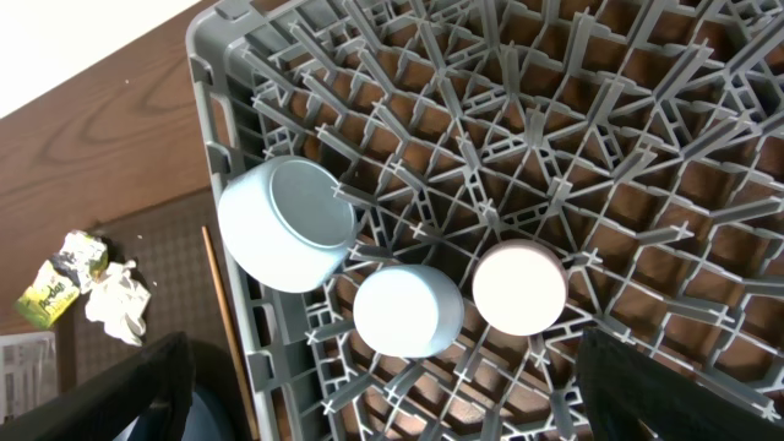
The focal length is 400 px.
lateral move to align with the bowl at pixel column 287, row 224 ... Left: 7 cm
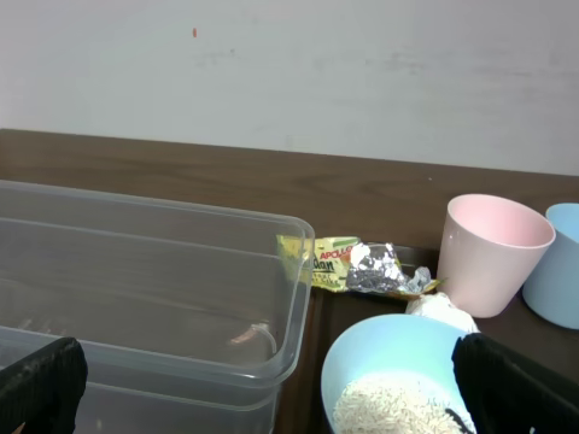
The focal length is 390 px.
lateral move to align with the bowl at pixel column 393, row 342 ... Right: 8 cm
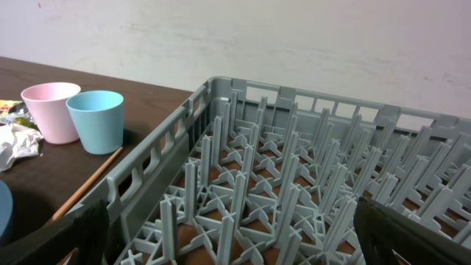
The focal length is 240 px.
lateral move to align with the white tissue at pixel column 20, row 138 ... Left: 32 cm
